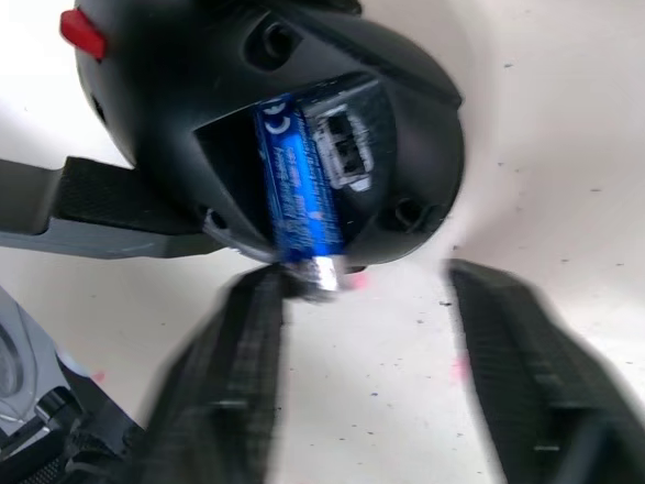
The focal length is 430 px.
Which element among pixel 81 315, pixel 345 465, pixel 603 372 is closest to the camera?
pixel 603 372

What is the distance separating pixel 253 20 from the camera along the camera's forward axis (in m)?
0.075

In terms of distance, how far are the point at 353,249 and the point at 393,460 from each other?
8.2 centimetres

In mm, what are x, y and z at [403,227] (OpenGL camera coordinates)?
(17, 3, -92)

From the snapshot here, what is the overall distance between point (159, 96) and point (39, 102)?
10.2 cm

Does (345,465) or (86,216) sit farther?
(345,465)

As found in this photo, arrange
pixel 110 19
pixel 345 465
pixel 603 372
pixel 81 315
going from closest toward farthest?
1. pixel 603 372
2. pixel 110 19
3. pixel 345 465
4. pixel 81 315

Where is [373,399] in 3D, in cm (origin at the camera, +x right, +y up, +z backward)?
(1.6, -4.9, -13.1)

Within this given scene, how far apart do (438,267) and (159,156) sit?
0.236 ft

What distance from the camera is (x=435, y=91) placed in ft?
0.265

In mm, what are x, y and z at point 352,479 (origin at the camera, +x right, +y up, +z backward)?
(10, -82, -145)

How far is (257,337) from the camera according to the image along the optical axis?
0.072m

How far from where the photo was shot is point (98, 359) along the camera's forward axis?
0.622ft

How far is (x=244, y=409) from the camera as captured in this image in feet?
0.200

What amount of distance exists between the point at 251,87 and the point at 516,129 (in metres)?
0.057

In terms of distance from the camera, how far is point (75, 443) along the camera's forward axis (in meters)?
0.331

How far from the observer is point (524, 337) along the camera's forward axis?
6.7 cm

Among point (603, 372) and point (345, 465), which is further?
point (345, 465)

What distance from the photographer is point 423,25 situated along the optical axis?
9.3cm

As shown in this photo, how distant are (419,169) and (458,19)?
0.034m

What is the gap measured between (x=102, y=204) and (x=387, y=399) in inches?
3.77

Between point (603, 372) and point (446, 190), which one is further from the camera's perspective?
point (446, 190)

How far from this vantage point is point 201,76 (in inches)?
3.16
